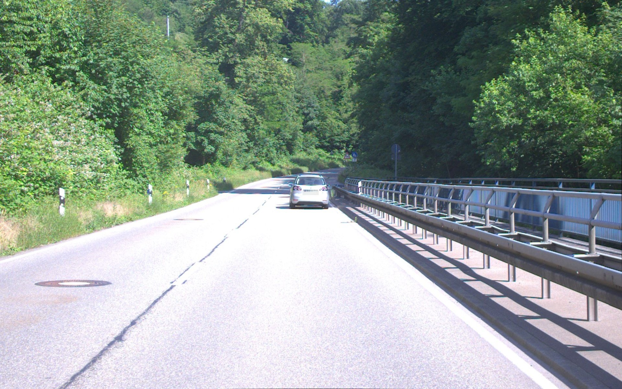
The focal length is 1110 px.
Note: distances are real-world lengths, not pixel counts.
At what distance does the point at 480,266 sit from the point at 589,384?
956cm

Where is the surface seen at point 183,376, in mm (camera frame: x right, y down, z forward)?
(-966, 1418, 8540)

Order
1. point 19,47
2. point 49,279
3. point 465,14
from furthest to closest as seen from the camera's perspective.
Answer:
point 465,14, point 19,47, point 49,279

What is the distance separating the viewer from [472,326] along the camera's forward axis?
1134 cm

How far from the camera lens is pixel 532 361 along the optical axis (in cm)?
926

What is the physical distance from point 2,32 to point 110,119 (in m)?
5.69

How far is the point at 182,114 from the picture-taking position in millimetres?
59431

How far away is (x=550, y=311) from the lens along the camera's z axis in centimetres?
1167

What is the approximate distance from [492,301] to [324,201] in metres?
36.3

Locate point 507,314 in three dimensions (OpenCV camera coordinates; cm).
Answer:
(210, 129, 1171)

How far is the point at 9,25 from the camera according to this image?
39.1m

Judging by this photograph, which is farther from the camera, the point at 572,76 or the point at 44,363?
the point at 572,76

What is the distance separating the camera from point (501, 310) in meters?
12.1

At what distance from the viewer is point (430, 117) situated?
73.4 metres

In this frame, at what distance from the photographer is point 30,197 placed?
24.9m

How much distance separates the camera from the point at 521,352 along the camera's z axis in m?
9.72

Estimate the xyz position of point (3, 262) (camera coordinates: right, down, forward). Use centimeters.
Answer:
(-525, 123, 1910)

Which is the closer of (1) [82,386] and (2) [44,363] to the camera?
(1) [82,386]

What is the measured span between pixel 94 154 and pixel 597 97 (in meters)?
16.8

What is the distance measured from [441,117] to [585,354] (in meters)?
64.8

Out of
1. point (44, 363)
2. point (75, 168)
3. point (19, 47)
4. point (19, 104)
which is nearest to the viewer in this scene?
point (44, 363)

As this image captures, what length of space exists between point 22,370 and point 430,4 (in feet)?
212
